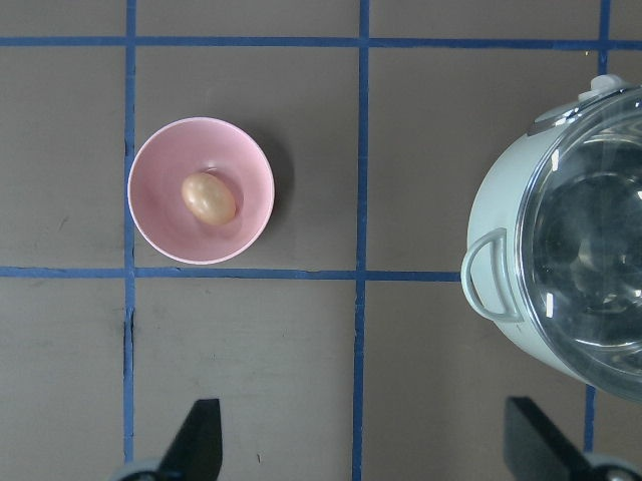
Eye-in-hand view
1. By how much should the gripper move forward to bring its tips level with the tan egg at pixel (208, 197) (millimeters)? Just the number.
306
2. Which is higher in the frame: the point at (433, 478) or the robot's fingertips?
the robot's fingertips
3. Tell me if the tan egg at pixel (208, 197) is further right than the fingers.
no
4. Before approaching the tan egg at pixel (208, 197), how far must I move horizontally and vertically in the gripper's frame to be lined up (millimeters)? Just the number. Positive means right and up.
[-127, 69]
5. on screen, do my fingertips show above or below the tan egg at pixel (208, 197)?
below
